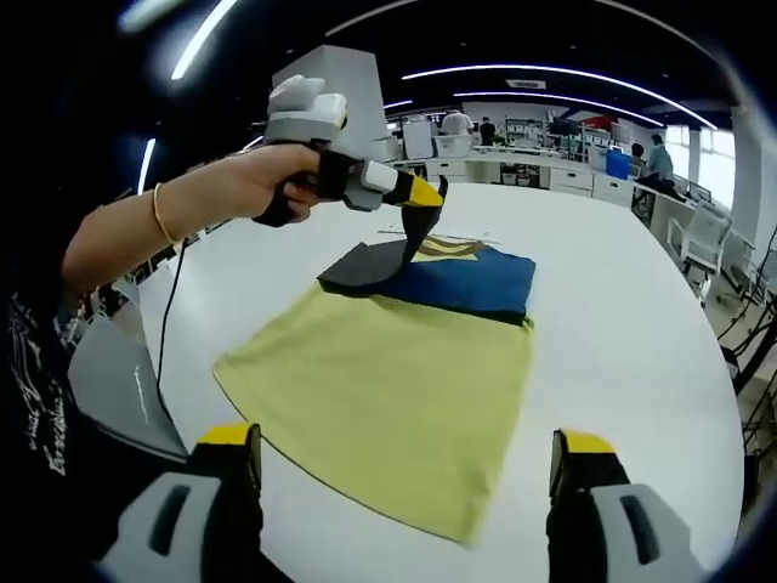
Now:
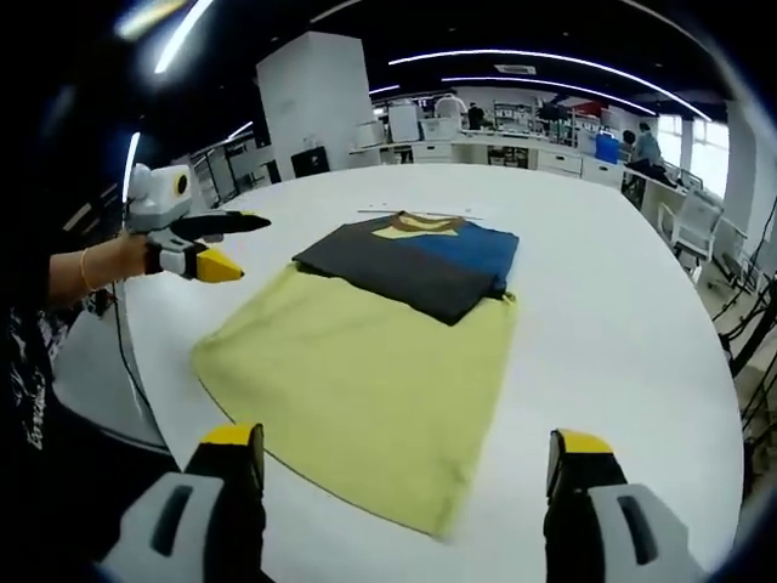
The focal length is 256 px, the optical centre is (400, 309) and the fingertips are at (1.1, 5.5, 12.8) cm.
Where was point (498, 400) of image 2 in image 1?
[517, 416]
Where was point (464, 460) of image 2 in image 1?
[486, 472]
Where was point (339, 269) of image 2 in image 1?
[363, 289]
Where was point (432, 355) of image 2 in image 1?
[456, 374]
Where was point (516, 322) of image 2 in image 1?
[534, 346]
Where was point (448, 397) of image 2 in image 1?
[471, 414]
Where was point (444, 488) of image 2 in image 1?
[467, 497]
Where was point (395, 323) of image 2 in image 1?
[418, 342]
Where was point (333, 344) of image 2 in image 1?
[360, 362]
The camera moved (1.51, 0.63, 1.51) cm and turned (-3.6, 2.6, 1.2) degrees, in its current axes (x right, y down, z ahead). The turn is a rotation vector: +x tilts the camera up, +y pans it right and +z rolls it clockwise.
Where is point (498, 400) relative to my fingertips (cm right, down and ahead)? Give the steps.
In image 1: (517, 416)
Lens distortion: too large to triangulate
Depth by eye ≈ 18.1 cm
Right of the camera ≈ 7.6 cm
Down from the camera ≈ 7.1 cm
From the fingertips = (right, down, depth) - fingertips = (7.6, 7.1, 18.1) - (1.1, 5.5, 12.8) = (6.5, 1.6, 5.3) cm
Between the fingers? no
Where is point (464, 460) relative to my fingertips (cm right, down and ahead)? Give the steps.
In image 1: (486, 472)
Lens distortion: too large to triangulate
Depth by eye ≈ 15.0 cm
Right of the camera ≈ 4.4 cm
Down from the camera ≈ 10.4 cm
From the fingertips = (right, down, depth) - fingertips = (4.4, 10.4, 15.0) - (1.1, 5.5, 12.8) = (3.3, 4.9, 2.2) cm
Between the fingers? no
